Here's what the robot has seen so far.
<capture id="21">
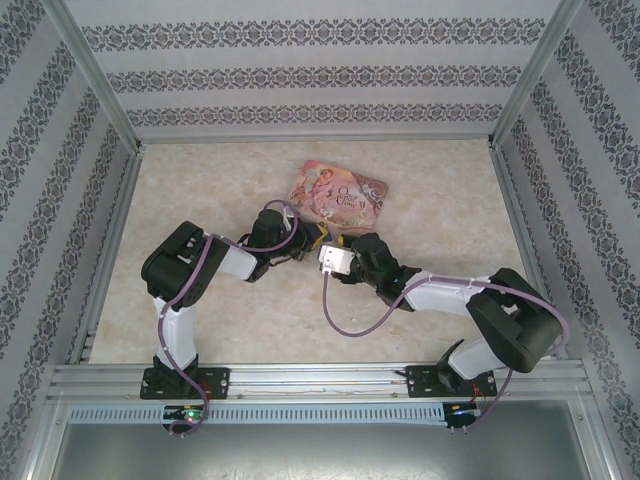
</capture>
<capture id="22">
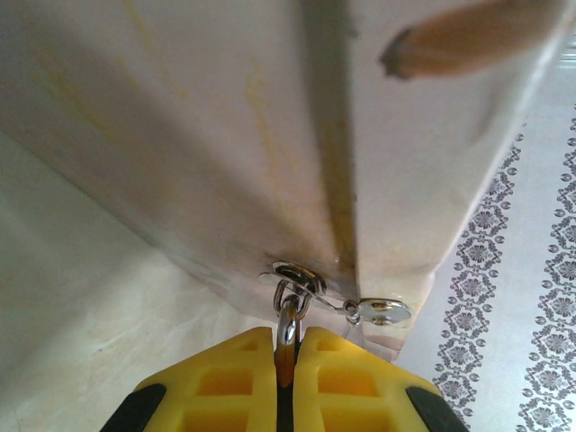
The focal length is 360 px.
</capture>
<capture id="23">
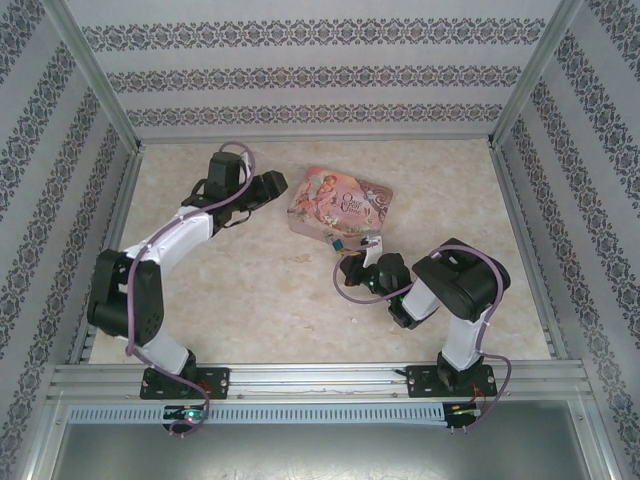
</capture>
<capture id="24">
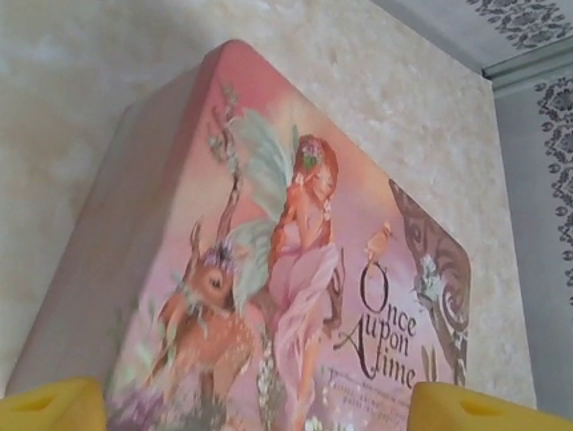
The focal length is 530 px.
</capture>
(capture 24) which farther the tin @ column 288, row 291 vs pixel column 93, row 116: pixel column 93, row 116
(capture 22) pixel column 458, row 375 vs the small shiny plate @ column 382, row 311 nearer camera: the small shiny plate @ column 382, row 311
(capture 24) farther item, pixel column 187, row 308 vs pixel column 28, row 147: pixel column 28, row 147
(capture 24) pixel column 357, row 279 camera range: 27.3 cm
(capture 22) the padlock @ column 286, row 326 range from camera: 8.2 cm
